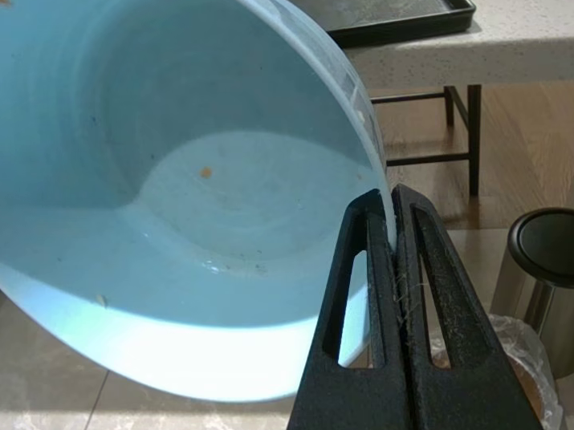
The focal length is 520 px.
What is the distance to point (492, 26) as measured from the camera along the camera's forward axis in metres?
0.410

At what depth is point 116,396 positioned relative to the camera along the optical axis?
118.7 centimetres

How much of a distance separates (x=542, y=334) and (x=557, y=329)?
38 mm

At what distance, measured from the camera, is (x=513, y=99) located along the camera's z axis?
1.876m

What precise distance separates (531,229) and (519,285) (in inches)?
4.47

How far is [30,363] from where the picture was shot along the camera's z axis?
1.298 meters

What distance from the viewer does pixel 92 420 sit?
1155mm

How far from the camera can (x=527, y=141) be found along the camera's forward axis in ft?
5.490

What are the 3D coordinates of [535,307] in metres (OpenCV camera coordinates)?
(0.473, 0.178, 0.932)

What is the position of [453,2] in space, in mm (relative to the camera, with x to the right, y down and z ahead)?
(143, -183, 430)

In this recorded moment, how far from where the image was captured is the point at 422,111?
187.1 centimetres

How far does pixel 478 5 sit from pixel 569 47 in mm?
94

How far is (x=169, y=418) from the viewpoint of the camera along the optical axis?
1126 mm

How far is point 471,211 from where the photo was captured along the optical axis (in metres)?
1.459

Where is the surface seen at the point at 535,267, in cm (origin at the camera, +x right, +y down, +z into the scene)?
(44.8, 9.6, 88.5)

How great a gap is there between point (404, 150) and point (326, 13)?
1.295 meters
